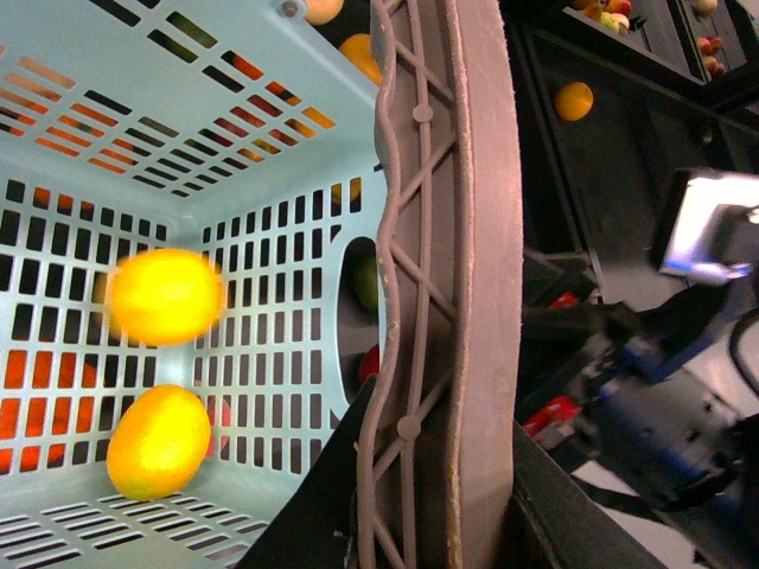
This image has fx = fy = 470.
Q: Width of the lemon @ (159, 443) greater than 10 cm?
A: no
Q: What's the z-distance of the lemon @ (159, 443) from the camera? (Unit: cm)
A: approx. 28.6 cm
